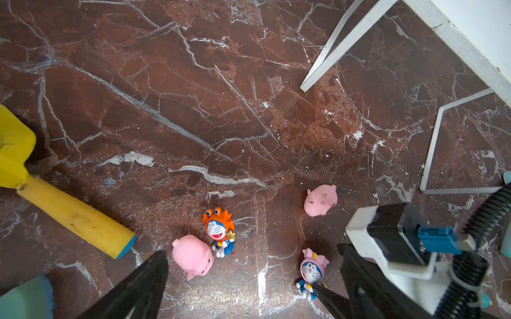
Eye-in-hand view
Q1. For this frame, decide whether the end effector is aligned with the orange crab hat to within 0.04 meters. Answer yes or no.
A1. no

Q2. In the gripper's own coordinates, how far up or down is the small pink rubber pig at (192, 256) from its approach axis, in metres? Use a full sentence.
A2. The TCP, moving up or down in the end effector's frame to center on the small pink rubber pig at (192, 256), needs to go 0.081 meters down.

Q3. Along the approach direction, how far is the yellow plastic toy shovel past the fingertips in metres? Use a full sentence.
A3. In the pointing direction, the distance still to close between the jaws and the yellow plastic toy shovel is 0.063 meters.

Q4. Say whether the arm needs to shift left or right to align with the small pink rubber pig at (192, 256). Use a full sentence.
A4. With the gripper as reference, the small pink rubber pig at (192, 256) sits to the left.

